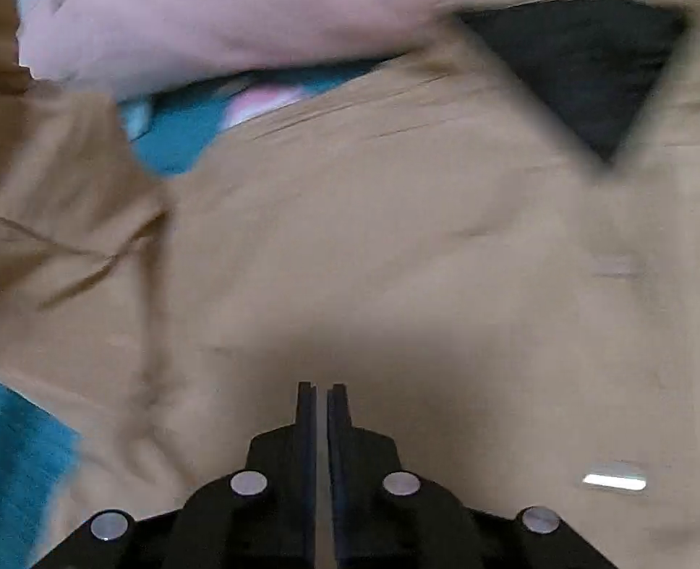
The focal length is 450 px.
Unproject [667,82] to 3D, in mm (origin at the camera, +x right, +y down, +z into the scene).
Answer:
(169, -105, 172)

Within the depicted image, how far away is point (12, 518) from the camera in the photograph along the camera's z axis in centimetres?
21.0

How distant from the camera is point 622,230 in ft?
0.560

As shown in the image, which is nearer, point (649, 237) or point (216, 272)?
point (649, 237)

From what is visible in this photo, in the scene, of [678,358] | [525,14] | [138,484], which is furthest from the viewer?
[525,14]

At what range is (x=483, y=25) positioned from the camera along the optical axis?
0.687 feet

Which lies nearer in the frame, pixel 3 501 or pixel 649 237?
pixel 649 237

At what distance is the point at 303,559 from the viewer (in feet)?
0.213

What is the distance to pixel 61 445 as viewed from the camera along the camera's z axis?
23.3 cm

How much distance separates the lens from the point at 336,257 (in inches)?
7.95

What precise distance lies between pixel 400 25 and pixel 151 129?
0.260 meters

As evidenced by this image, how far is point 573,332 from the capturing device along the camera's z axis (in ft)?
0.513

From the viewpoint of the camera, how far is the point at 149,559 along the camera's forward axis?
0.204 ft

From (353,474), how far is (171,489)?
0.111 metres

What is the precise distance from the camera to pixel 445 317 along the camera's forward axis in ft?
0.568

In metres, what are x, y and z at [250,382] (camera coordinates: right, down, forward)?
(-0.041, 0.041, 0.180)

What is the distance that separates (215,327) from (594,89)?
0.736 feet

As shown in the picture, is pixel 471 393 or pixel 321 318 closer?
pixel 471 393

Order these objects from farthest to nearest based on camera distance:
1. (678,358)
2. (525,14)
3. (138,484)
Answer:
(525,14) > (138,484) > (678,358)

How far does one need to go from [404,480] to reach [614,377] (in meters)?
0.109

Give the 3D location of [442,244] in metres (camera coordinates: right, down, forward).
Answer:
(0.040, -0.017, 0.189)

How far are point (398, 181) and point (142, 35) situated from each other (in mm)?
222

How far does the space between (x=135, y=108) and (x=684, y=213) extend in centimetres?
42.0
